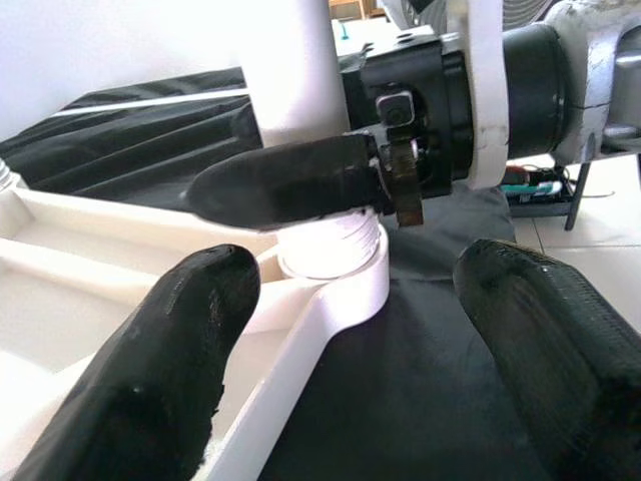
- Depth difference? the spot at pixel [10, 324] vs. the threaded socket at [331, 247]. I need it in inches. Write numbers in words.
- two inches
- Depth difference? the spot at pixel [113, 245] vs. the spot at pixel [485, 133]. I need it in inches. Write numbers in words.
- five inches
- Depth difference? the spot at pixel [316, 425] vs. the spot at pixel [517, 262]. I need it in inches. Write numbers in words.
- three inches
- distance camera the spot at pixel [90, 290]
I need it in inches. Write numbers in words.
- nine inches
